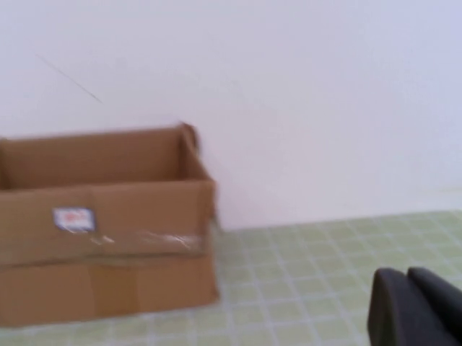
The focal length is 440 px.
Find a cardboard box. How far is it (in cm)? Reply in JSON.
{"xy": [105, 213], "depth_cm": 48.2}
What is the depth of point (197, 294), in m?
0.573
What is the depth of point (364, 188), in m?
0.766
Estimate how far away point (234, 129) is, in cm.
68.0
